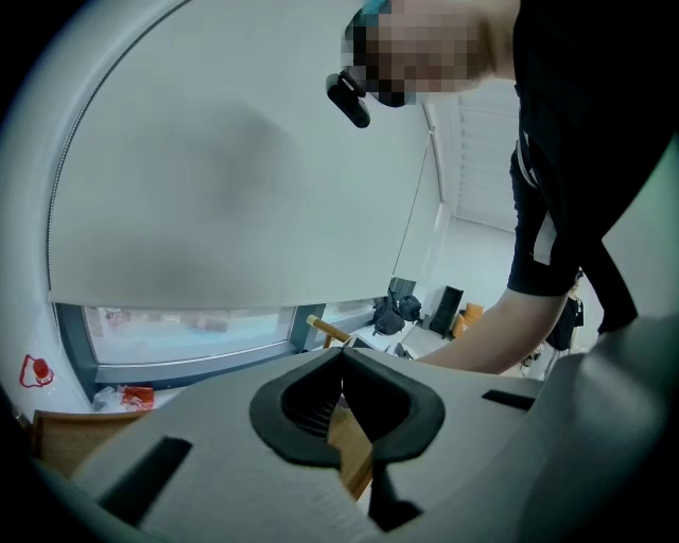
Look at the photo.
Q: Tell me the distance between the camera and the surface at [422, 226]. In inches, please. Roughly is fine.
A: 68
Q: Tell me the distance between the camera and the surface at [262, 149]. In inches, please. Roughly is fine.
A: 13
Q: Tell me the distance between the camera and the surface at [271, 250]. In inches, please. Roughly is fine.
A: 18
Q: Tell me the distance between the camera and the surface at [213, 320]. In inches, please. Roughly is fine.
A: 27
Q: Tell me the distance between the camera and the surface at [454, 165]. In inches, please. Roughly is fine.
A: 82
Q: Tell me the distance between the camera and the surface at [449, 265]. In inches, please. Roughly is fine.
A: 126
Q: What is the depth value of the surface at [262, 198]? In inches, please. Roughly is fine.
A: 15
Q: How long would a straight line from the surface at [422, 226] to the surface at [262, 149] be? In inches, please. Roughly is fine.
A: 72
